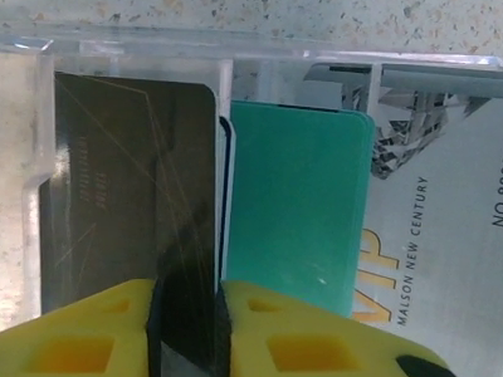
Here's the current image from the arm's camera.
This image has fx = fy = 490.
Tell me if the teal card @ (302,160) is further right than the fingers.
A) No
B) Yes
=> B)
